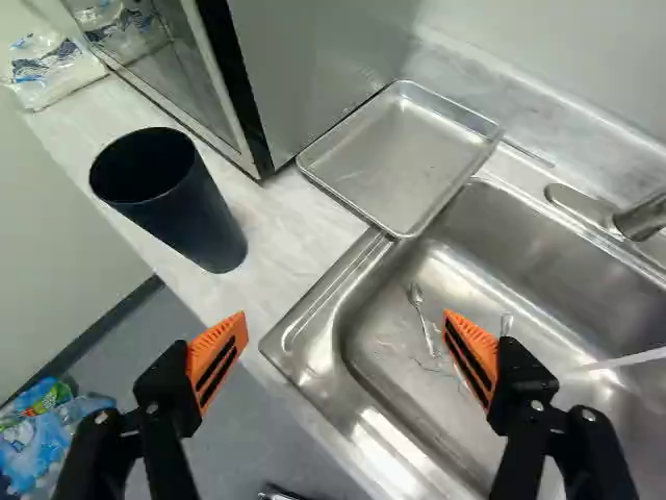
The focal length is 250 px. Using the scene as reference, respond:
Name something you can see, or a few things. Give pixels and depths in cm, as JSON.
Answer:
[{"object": "pale marbled counter", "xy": [282, 234], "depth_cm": 37.4}, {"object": "grey floor", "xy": [234, 407], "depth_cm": 98.8}]

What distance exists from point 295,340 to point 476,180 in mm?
401

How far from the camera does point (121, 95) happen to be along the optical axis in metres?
0.490

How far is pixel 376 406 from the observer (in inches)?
11.14

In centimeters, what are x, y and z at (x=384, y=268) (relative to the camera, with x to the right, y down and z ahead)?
(6.5, 1.3, 38.9)

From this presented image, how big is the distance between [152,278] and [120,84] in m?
0.906

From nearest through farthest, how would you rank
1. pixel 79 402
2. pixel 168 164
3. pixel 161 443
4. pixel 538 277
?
pixel 161 443 < pixel 168 164 < pixel 538 277 < pixel 79 402

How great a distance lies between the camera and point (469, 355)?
14.2 centimetres

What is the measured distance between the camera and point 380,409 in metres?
0.281

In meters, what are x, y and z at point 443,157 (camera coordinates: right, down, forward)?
(0.183, -0.185, 0.448)

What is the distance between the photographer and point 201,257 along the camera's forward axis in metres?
0.295

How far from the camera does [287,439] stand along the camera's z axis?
95.2 cm

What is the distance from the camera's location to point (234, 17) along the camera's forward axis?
21.5 cm

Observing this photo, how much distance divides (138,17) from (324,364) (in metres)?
0.449

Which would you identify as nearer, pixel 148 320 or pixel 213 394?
pixel 213 394

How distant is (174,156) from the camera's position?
25.1 cm

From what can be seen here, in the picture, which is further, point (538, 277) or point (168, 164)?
point (538, 277)

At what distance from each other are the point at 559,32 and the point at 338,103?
0.348 meters
